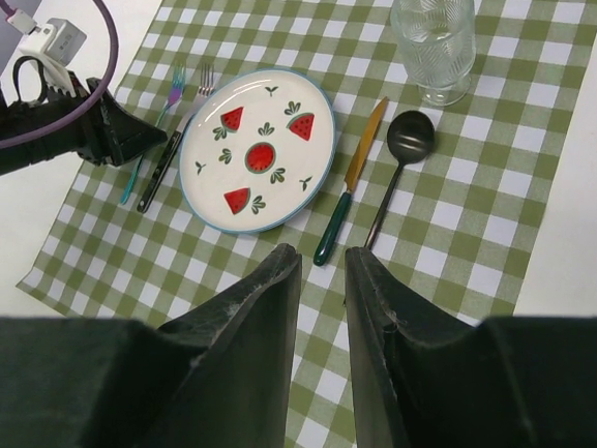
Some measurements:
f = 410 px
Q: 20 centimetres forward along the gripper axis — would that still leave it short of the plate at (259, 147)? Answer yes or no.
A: Yes.
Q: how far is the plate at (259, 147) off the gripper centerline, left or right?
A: Left: 0.081 metres.
